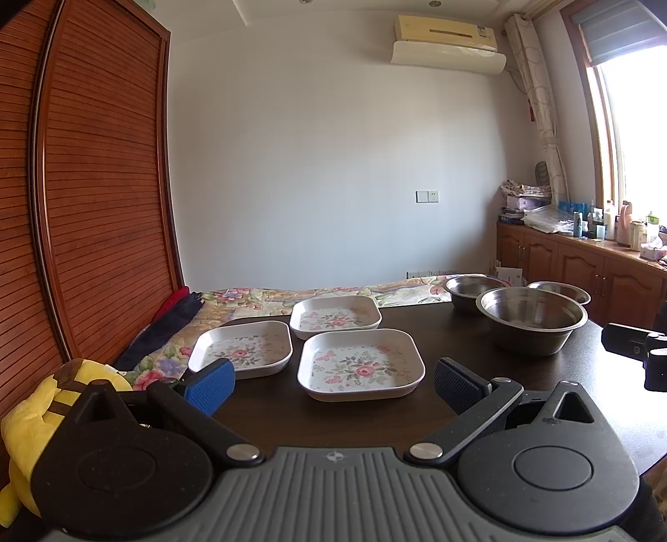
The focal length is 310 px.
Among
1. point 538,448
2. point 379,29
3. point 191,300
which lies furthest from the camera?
point 379,29

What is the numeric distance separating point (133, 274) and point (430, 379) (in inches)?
40.69

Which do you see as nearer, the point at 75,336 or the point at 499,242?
the point at 75,336

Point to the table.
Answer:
(458, 333)

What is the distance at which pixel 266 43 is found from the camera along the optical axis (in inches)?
68.32

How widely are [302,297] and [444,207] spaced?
1324 mm

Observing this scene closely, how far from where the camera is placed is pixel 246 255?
221.1 cm

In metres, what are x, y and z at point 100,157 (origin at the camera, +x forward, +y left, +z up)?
(0.701, 0.748, 0.421)

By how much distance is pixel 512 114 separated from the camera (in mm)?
1879

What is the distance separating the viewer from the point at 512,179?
204.1 centimetres

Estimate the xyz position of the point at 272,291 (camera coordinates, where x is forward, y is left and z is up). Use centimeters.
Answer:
(151.9, 32.0, -0.7)

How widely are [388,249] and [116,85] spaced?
76.46 inches

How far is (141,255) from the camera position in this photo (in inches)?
39.19

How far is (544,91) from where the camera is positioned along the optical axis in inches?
57.72

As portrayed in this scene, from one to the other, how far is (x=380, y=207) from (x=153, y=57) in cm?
171.8

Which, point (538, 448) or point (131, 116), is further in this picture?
point (131, 116)

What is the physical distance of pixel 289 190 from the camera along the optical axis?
2082 mm

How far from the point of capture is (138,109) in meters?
0.862
